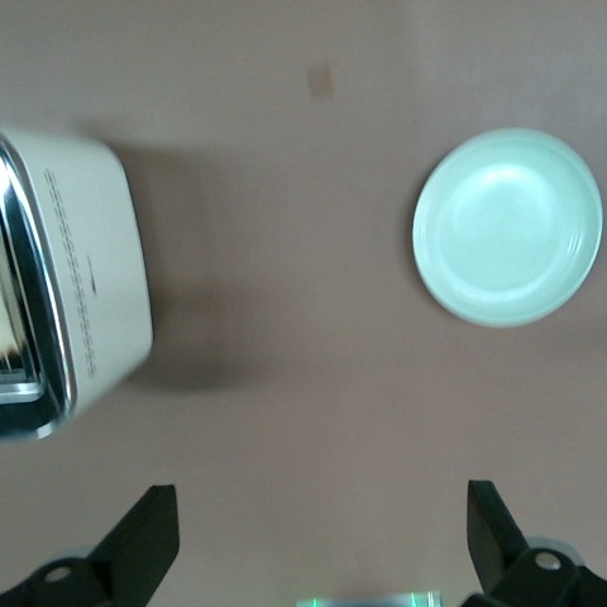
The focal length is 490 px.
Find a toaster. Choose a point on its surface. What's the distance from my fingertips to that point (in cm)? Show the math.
Where the fingertips would meet: pixel (326, 494), depth ≈ 16.4 cm
Toaster: pixel (44, 196), depth ≈ 36.6 cm
Ahead = object depth − fingertip depth = 36.6 − 16.4 = 20.2 cm
Right of the fingertips ≈ -22.4 cm
Down from the fingertips ≈ -14.7 cm
Total distance = √(ahead² + right² + down²) = √(20.2² + (-22.4)² + (-14.7)²) = 33.6 cm
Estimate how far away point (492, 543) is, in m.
0.120
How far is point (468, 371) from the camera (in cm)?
57.4
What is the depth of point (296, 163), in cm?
51.6
